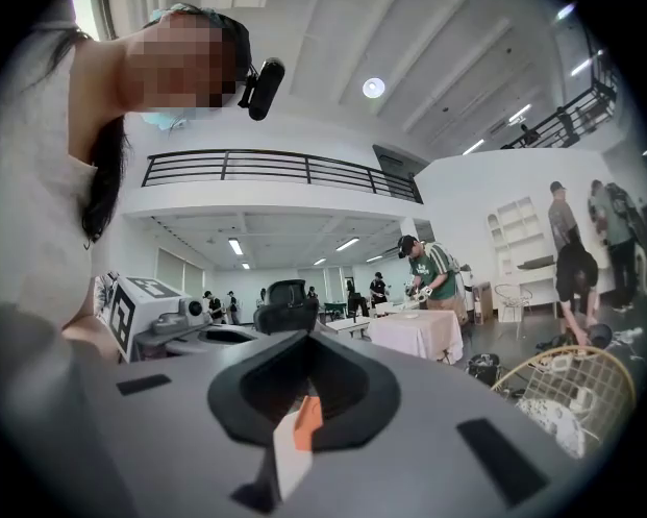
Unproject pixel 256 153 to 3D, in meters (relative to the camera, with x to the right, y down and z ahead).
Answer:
(-1.243, -2.002, 2.497)

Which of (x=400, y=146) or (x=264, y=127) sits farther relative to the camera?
(x=400, y=146)

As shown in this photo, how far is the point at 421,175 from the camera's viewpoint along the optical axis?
328.9 cm

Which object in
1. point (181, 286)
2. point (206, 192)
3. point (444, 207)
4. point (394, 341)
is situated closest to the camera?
point (394, 341)

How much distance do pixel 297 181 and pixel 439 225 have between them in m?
3.138

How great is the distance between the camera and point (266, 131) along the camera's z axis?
2.685m

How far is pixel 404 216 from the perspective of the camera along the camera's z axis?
10.009ft

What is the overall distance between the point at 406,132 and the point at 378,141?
151.4cm

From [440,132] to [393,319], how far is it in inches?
241.06

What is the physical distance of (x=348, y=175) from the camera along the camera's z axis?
10.217ft

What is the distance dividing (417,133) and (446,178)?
272.4cm

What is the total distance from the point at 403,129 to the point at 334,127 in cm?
249.4

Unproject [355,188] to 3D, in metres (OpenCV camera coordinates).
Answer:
(0.691, -1.491, 3.128)

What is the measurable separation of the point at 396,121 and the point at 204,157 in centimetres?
530.3

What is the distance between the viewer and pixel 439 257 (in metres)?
1.540

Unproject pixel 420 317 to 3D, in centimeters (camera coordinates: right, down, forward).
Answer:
(95.1, 56.9, 137.0)

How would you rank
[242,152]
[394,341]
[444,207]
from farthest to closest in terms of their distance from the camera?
[444,207]
[242,152]
[394,341]

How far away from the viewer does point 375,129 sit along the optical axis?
3660 millimetres

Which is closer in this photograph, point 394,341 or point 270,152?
point 394,341

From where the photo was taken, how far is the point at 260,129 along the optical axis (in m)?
2.656

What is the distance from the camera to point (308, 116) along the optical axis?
10.182ft

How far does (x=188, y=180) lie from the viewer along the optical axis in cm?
202.1
